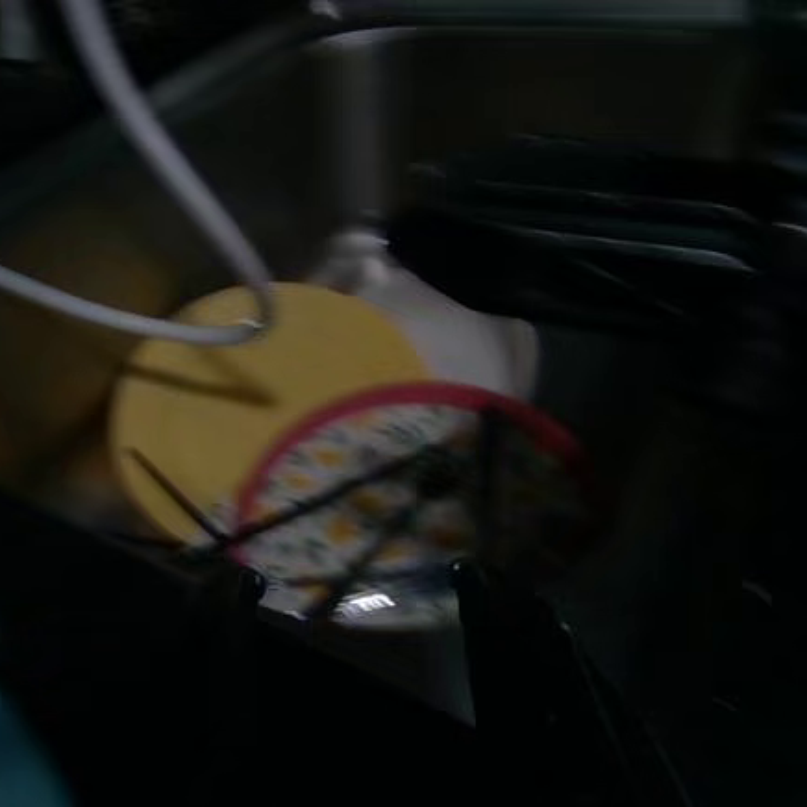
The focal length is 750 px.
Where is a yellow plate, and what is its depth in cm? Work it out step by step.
Pixel: (200, 408)
Endpoints: (119, 475), (367, 303)
Apparent span = √((367 − 119)² + (475 − 303)²) = 302 px
Physical span ≈ 20.5 cm
Depth = focal length × physical span / apparent span = 750 × 20.5 / 302 = 50.9 cm
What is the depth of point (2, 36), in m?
0.418
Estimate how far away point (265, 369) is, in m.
0.508
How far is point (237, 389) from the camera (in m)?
0.503
